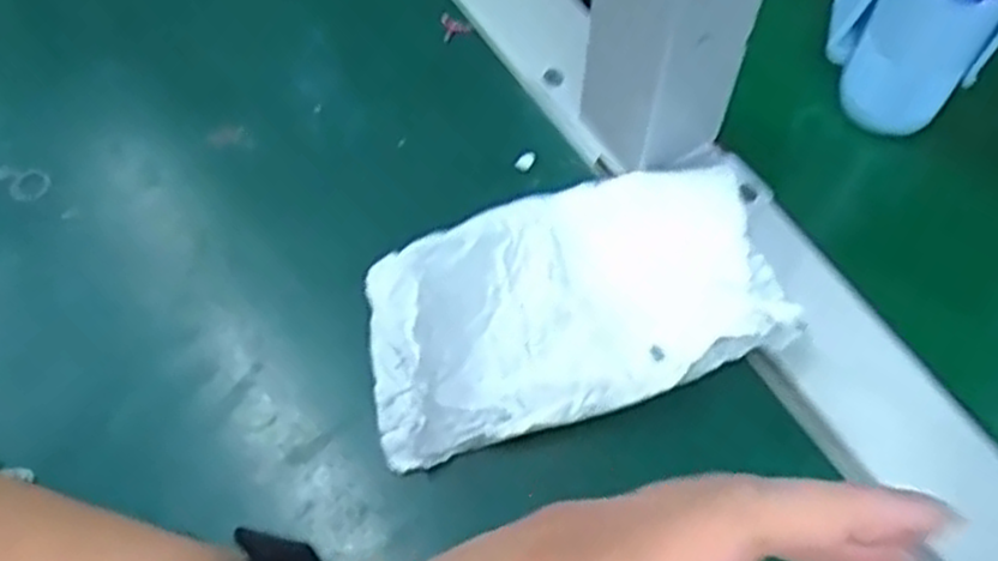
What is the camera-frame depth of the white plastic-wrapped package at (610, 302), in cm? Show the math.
Edges: (380, 439), (800, 307)
Actual span across the line of sight ~ 14.9 cm
Span in pixels = sqrt((800 - 380)**2 + (439 - 307)**2) = 440 px
Focal length ~ 920 px
Distance from the camera = focal length * actual span / span in pixels = 920 * 14.9 / 440 = 31.2 cm
